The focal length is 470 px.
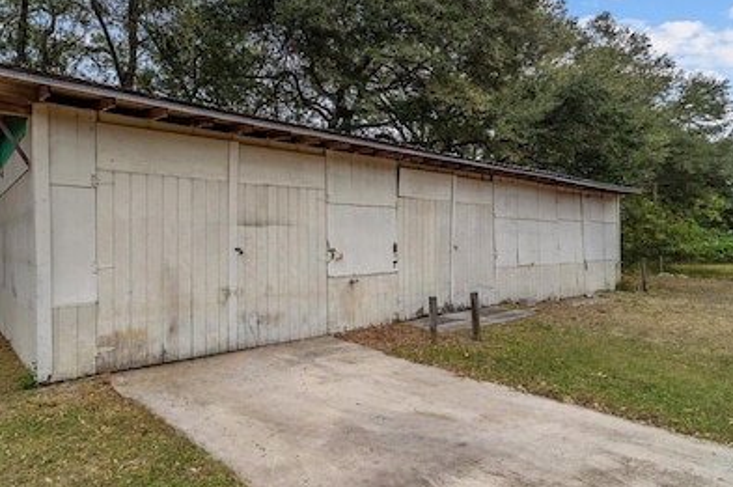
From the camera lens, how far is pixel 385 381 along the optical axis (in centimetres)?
454

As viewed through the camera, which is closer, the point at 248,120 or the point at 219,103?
the point at 248,120

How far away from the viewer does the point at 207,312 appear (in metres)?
4.97

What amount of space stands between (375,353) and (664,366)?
3.04 m

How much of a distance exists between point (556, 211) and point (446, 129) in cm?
359

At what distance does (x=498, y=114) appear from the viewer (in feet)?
41.5

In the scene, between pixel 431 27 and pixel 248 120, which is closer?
pixel 248 120

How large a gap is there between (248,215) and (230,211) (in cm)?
27

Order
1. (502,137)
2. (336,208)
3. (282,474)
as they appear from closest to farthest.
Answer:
(282,474) < (336,208) < (502,137)

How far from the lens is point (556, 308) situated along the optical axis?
31.9ft

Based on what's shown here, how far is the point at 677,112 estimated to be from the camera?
2402cm

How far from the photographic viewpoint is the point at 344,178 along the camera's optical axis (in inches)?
259

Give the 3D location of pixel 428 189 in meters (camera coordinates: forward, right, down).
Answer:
(8.01, 0.93, -0.90)

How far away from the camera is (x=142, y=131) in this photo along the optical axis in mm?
4421

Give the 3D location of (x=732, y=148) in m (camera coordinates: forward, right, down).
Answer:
(23.16, 15.61, -4.17)

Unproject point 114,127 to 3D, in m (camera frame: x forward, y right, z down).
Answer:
(4.21, -2.48, -1.13)

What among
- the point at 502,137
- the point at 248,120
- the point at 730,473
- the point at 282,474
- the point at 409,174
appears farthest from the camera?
the point at 502,137

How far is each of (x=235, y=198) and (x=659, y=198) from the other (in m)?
19.2

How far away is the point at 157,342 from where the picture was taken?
454 centimetres

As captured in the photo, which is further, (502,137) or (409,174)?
(502,137)

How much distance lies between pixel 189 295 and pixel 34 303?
1.47m

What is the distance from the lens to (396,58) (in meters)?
10.9

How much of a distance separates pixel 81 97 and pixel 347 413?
11.9ft
